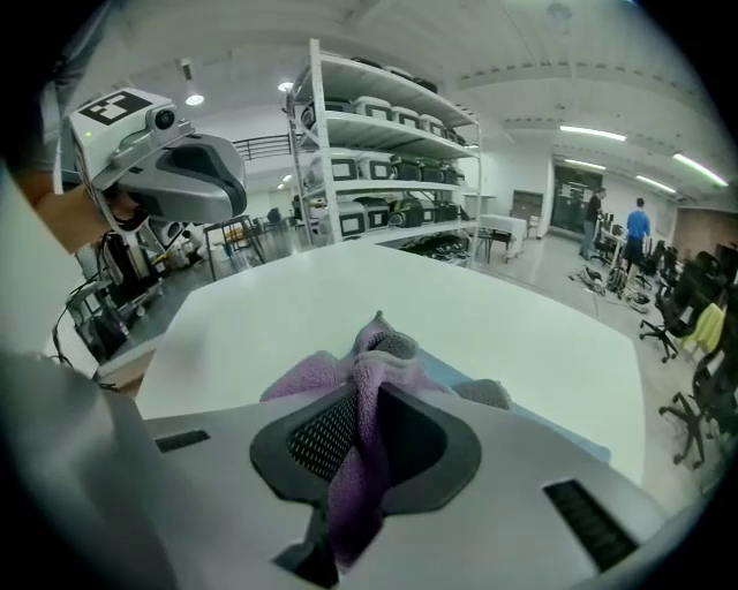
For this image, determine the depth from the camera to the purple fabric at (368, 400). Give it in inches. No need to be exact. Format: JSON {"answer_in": 4}
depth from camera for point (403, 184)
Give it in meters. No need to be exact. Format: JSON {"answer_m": 1.14}
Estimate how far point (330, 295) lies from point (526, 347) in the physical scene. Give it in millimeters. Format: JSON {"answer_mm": 278}
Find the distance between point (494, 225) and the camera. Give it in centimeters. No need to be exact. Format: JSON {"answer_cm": 220}
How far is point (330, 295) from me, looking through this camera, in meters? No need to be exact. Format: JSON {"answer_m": 0.29}
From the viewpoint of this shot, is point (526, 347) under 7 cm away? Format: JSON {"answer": false}
